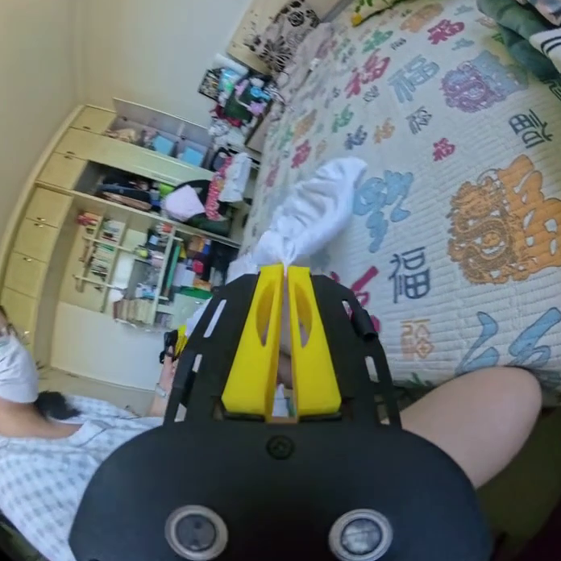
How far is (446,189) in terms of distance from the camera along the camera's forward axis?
11.50 inches

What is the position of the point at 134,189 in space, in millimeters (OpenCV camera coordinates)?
(-1770, -1083, 2270)

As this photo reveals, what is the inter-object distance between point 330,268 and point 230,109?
2.111 meters

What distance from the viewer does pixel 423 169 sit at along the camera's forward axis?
1.097 feet

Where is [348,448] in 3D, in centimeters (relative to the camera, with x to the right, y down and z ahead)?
(1.6, 4.1, 4.5)

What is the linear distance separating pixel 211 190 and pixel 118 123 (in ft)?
6.567

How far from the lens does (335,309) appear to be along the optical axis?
3.50 inches

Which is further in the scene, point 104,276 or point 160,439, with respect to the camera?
point 104,276

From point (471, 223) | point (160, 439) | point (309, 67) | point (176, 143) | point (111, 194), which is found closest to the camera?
point (160, 439)

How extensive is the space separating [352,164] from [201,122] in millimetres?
2770

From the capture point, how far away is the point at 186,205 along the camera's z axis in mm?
1913

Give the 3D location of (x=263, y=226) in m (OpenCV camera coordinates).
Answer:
(-0.074, -0.242, 0.992)

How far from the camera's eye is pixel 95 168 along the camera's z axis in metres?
2.166

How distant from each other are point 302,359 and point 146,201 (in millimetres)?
2944

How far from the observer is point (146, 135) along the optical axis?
2.381 meters

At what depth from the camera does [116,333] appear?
2.415 m

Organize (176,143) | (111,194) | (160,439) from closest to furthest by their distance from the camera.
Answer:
1. (160,439)
2. (111,194)
3. (176,143)

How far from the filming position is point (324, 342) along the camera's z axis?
0.077m

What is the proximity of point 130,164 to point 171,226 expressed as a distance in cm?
97.4

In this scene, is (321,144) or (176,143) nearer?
(321,144)

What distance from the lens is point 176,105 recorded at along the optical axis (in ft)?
6.840

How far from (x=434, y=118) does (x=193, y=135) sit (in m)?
3.196

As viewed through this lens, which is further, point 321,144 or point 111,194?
point 111,194
